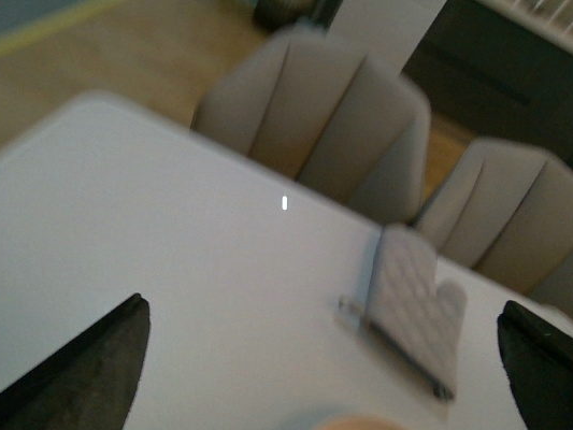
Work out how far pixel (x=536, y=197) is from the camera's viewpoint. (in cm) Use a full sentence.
The range from the camera to pixel (x=536, y=197) is 85.6 cm.
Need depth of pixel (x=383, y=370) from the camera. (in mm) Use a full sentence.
The distance from the camera to pixel (x=383, y=370) is 526 mm.
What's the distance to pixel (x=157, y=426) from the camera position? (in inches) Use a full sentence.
Measured from the camera, pixel (x=157, y=426) is 14.9 in away.
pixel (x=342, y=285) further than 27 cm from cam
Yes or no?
yes
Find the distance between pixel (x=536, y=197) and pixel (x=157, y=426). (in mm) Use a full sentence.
Going straight from pixel (x=536, y=197) to pixel (x=157, y=426) covers 811 mm.
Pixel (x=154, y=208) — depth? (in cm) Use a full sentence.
Relative to the camera, pixel (x=154, y=208) sits at a depth of 57.0 cm.
